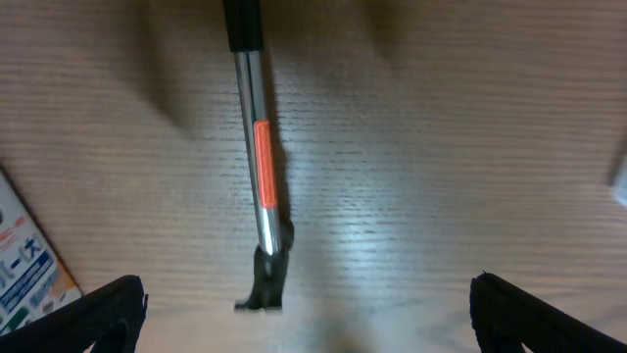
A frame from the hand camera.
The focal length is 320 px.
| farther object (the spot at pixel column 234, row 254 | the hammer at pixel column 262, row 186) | The spot at pixel column 234, row 254. |
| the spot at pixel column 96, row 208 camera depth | 15.7 centimeters. |
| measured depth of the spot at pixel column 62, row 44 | 12.2 centimeters. |
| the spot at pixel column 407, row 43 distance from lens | 13.1 centimeters. |
